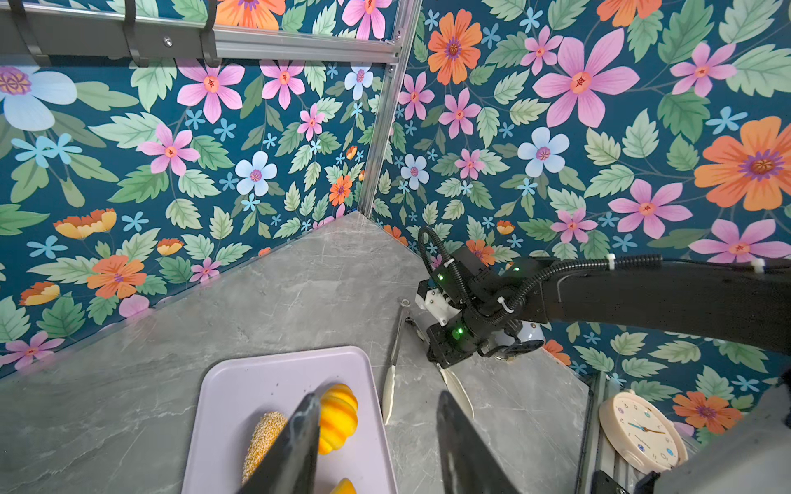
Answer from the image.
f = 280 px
<question>If you covered the half of the photo that does show the speckled bun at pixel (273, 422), which half would stay visible, right or left?</question>
<answer>right</answer>
<question>To bring the speckled bun to the middle of the view, should the viewport pan right or left?</question>
<answer>left</answer>
